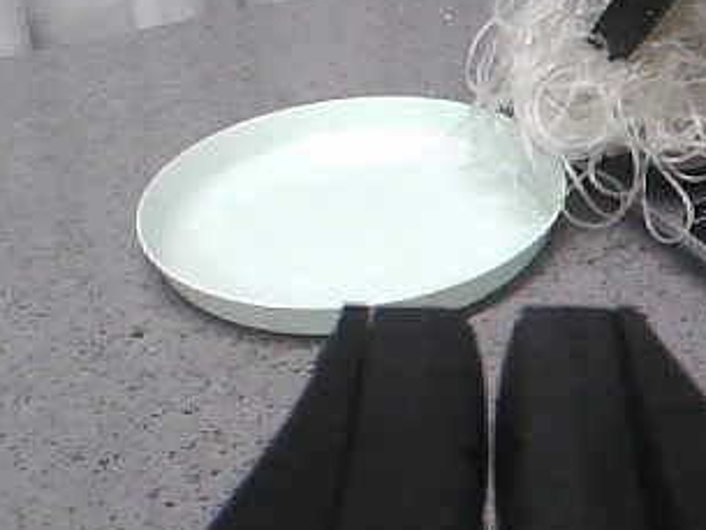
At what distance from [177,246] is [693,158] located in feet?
0.725

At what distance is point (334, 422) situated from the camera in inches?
3.75

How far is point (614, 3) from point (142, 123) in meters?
0.287

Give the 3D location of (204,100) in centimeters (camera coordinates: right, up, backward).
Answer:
(-8.4, 9.4, -65.6)

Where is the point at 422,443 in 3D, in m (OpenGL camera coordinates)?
(0.006, -0.014, -0.093)

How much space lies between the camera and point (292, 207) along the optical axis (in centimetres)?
52.7

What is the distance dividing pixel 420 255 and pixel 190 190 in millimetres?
119

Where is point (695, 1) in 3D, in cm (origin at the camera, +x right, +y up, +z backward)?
(14.6, 11.2, -46.4)

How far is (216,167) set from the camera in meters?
0.550

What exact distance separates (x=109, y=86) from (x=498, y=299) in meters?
0.333

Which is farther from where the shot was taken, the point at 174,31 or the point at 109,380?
the point at 174,31

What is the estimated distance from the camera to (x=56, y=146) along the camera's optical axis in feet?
2.031

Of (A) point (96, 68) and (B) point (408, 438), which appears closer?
(B) point (408, 438)

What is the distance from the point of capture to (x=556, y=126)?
1.540ft

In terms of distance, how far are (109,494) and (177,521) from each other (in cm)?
2.8

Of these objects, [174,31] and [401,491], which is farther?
[174,31]

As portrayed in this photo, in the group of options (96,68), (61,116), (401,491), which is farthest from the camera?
(96,68)

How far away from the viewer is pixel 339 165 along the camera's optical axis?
1.826 feet

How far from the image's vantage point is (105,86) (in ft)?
2.253

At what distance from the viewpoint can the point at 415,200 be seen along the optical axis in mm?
520

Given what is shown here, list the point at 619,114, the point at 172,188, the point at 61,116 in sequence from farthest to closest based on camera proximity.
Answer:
the point at 61,116 > the point at 172,188 > the point at 619,114

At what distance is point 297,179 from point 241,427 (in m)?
0.171

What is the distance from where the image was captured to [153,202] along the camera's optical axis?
1.684ft
